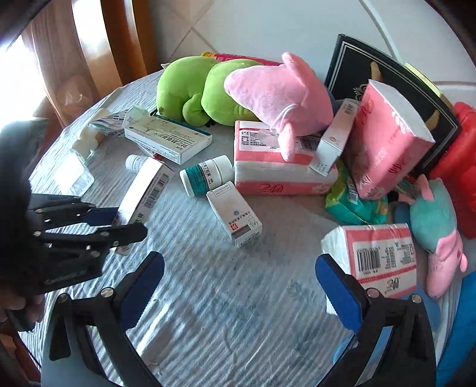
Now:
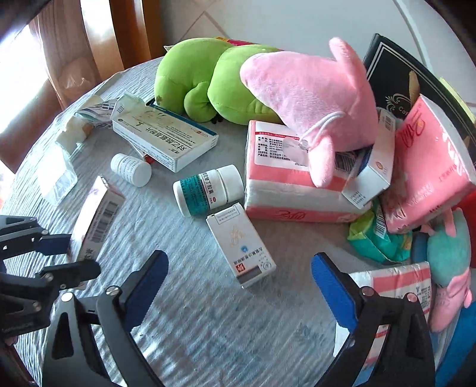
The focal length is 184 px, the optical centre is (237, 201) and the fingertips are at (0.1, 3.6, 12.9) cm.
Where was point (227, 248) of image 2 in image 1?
[223, 213]
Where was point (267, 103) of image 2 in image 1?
[245, 106]
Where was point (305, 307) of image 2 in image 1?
[293, 264]
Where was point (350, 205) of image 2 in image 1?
[317, 175]
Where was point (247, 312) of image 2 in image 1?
[244, 270]
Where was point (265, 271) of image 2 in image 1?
[253, 228]
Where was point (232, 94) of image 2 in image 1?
[220, 101]
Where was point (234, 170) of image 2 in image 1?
[226, 158]
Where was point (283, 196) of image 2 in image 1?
[262, 172]
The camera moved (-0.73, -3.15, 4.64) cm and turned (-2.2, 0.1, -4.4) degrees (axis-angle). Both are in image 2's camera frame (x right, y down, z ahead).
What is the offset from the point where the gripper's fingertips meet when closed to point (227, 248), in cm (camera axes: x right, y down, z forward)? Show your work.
Match in image 1: (223, 213)
Lens distortion: small
Without the rotation = (223, 213) rotated by (2.2, -0.1, 4.4) degrees = (222, 205)
Parallax in y = 205 − 248 = -43 px
Pixels from centre = 205 − 201 = 4 px
Depth = (focal length × move down − pixels from centre × move ahead) / parallax = (184 × (-3.15) − 4 × 4.64) / (-43) = (-579.6 − 18.56) / (-43) = -598.16 / (-43) = 13.9 cm
Right of the camera = (x − centre x) × depth / focal length = (227 − 237) × 13.9 / 184 = -0.8 cm
Down from the camera = (y − centre y) × depth / focal length = (248 − 201) × 13.9 / 184 = 3.6 cm
Offset = (right, down, depth) − fingertips = (-0.8, 3.6, 13.9) − (0.1, 3.6, 12.9) = (-0.9, 0.0, 1.0) cm
Between the fingers? maybe
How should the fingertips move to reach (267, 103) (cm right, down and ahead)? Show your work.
Match in image 1: (245, 106)
Lens distortion: too large to triangulate
Depth by eye ≈ 12.6 cm
Right of the camera ≈ 2.3 cm
Down from the camera ≈ -7.6 cm
Offset = (right, down, depth) − fingertips = (2.3, -7.6, 12.6) − (0.1, 3.6, 12.9) = (2.2, -11.2, -0.3) cm
Between the fingers? no
